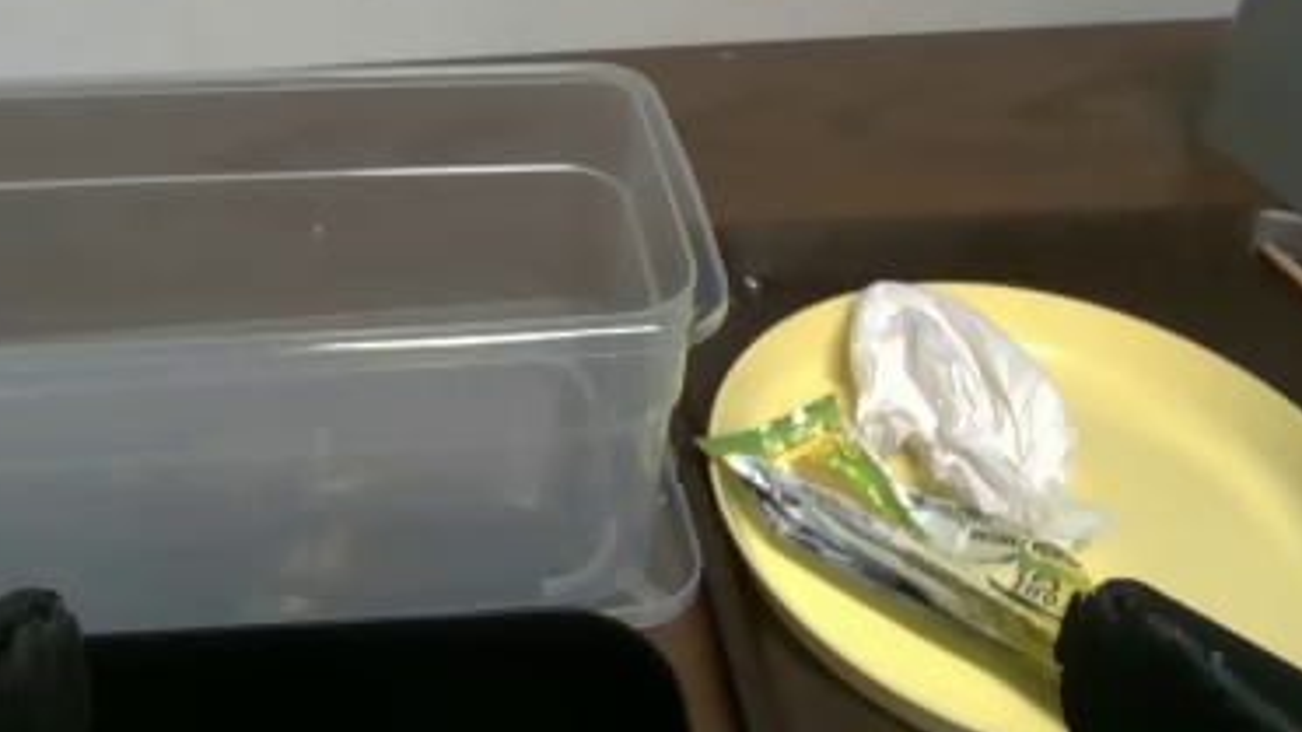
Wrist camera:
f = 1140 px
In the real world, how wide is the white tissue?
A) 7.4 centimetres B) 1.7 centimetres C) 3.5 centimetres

A) 7.4 centimetres

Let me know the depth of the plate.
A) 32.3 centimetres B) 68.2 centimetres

A) 32.3 centimetres

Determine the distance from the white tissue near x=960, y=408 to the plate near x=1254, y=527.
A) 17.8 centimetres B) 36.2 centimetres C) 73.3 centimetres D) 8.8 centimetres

D) 8.8 centimetres

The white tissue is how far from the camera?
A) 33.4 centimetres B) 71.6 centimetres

A) 33.4 centimetres

